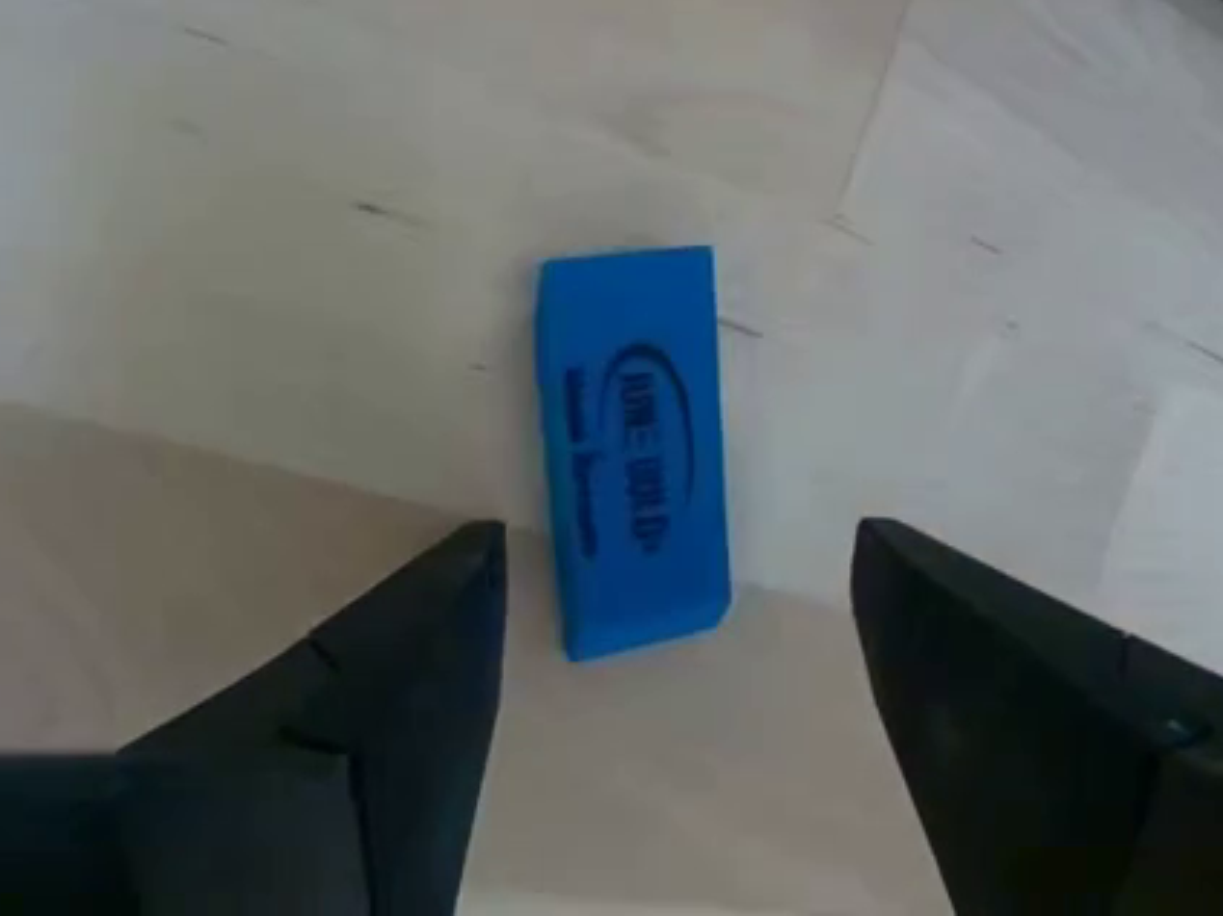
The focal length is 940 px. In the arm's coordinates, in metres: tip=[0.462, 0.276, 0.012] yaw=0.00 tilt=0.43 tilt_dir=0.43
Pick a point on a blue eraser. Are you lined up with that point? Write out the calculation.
Blue eraser: pixel (625, 325)
Where the gripper would land: (664, 561)
Gap right in the picture ~ -0.006 m
Gap up in the picture ~ 0.028 m
Picture right, in the arm's axes = (cos(yaw), sin(yaw)) = (cos(0.00), sin(0.00)) = (1.000, 0.000)
Picture up, in the arm's axes = (-sin(yaw), cos(yaw)) = (0.000, 1.000)
Move = gap right * picture right + gap up * picture up = -0.006 * (1.000, 0.000) + 0.028 * (0.000, 1.000) = (-0.006, 0.028) m
Goal = tip + move = (0.462, 0.276) + (-0.006, 0.028) = (0.456, 0.304) m
Distance to move = sqrt((-0.006)**2 + 0.028**2) = 0.029 m
Lined up (within 0.02 m)? 0.029 >= 0.02, so no
